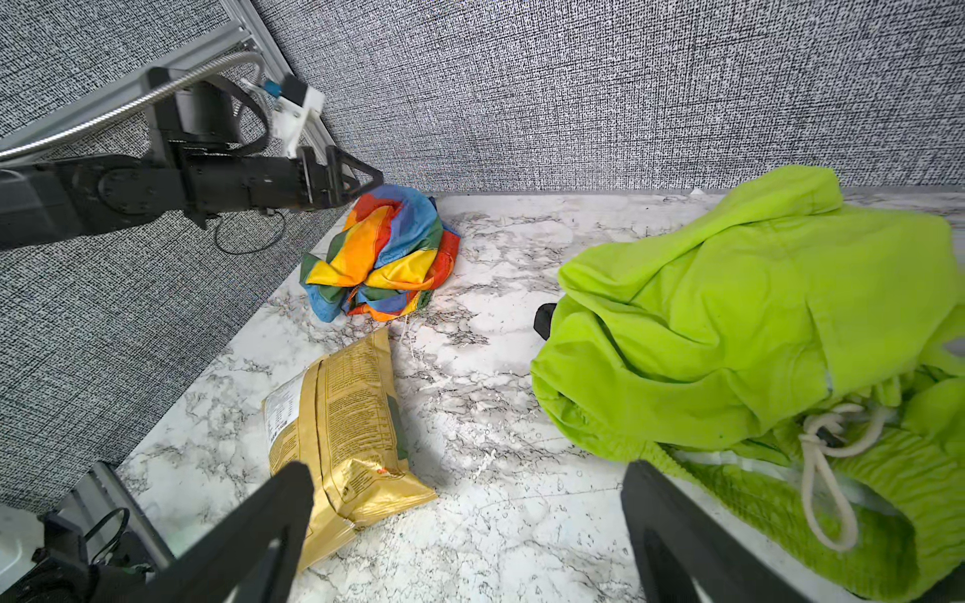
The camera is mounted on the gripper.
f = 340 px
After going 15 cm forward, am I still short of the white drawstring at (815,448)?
no
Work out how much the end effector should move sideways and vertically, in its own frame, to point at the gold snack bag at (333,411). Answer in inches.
6.1 left and 8.1 down
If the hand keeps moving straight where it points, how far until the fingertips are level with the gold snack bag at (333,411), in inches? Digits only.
9.1
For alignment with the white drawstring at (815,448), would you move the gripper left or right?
right
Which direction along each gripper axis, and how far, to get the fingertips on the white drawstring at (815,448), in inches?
8.8 right, 3.7 down and 3.3 forward
